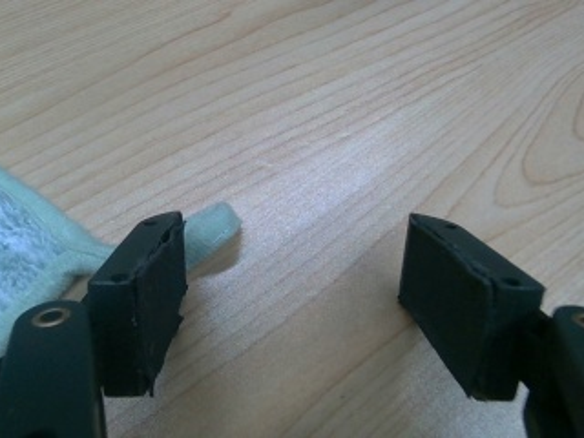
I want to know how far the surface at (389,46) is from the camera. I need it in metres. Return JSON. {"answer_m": 0.163}
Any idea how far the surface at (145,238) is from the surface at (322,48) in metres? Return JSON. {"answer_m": 0.117}
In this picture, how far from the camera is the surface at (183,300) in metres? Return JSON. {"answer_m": 0.103}
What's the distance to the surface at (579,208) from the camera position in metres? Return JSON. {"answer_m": 0.128}
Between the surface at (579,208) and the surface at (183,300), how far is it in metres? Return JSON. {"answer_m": 0.121}
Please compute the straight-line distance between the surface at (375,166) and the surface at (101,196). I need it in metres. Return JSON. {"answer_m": 0.087}
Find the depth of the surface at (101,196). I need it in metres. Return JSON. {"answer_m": 0.117}
